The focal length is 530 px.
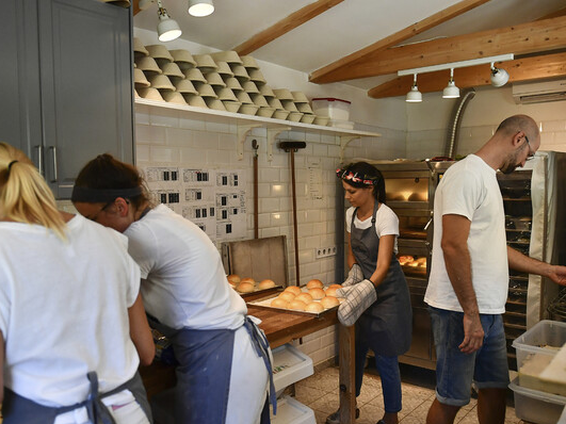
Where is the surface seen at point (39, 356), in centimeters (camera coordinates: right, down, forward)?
(-64, 38, 138)

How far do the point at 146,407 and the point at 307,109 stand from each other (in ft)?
9.87

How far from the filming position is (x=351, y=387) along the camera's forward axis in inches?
123

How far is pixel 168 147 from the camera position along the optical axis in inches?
138

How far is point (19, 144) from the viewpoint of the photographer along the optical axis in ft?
7.48

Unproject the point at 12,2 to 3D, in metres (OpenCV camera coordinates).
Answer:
(-1.14, -0.88, 2.26)

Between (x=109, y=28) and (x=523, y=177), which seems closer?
(x=109, y=28)

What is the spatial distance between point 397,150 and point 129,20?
3907 mm

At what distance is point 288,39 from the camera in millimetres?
4041

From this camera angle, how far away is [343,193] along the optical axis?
16.7 feet

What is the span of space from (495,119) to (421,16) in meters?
1.76

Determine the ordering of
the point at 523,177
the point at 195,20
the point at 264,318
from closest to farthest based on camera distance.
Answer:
the point at 264,318, the point at 195,20, the point at 523,177

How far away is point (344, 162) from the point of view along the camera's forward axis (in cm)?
507

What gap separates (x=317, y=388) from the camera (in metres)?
4.44

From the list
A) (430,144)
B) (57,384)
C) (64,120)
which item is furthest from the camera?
(430,144)

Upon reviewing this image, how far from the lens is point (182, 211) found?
3.61 m

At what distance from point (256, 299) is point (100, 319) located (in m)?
1.92

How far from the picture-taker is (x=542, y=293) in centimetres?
412

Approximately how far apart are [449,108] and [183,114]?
11.3ft

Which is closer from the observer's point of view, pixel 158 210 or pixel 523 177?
pixel 158 210

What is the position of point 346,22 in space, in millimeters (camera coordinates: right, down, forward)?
(479, -1415, 4006)

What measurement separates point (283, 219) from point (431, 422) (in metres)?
2.13

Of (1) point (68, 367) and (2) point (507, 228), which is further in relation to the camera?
(2) point (507, 228)
